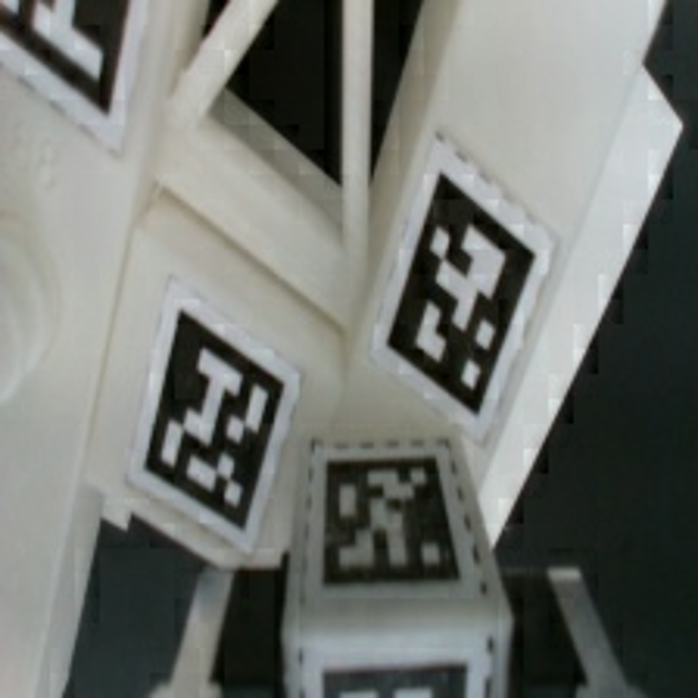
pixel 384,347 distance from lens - 93 mm.
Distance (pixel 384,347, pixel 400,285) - 7 mm.
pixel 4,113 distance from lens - 81 mm.
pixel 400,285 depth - 91 mm.
